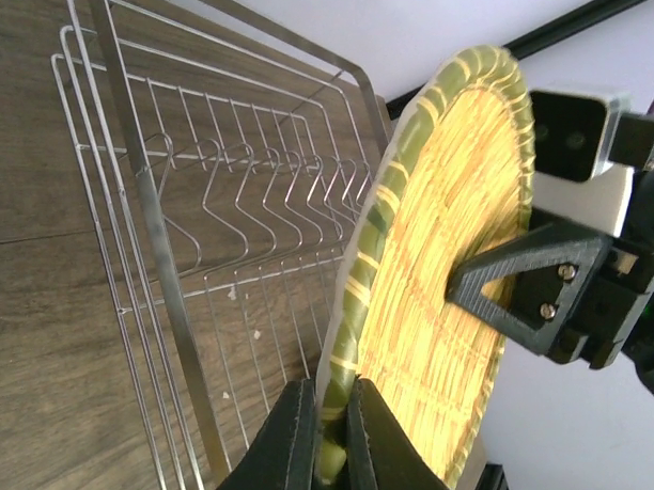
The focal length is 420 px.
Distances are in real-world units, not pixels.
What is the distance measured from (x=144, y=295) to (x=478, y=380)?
0.232m

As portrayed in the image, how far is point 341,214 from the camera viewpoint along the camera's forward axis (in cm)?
54.5

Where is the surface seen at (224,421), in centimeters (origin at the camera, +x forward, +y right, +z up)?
(32.8, -8.1, -14.0)

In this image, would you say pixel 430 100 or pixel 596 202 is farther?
pixel 596 202

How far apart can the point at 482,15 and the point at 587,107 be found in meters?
0.490

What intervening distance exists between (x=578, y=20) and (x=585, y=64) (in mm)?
68

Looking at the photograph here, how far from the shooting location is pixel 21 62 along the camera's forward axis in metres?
0.277

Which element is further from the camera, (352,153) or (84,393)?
(352,153)

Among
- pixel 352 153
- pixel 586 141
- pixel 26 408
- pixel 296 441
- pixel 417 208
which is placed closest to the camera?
pixel 296 441

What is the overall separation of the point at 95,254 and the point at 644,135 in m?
0.322

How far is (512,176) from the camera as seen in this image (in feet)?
0.593

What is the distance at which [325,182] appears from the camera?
547mm

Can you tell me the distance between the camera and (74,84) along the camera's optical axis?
30.0 cm

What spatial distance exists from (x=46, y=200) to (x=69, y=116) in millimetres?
66

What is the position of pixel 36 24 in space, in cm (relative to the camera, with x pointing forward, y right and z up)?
(29.3, -20.3, 15.5)

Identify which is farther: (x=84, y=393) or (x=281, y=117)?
(x=281, y=117)

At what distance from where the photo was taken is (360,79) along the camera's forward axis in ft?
1.490

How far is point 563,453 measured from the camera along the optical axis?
74.4 cm

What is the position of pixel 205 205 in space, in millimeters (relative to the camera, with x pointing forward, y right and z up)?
(372, -108, 35)

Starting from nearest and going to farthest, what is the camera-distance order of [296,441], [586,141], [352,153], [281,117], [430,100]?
[296,441] < [430,100] < [586,141] < [281,117] < [352,153]

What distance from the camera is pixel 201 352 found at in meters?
0.328

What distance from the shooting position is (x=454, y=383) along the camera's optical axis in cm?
18.7

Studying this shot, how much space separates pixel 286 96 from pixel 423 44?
252 mm
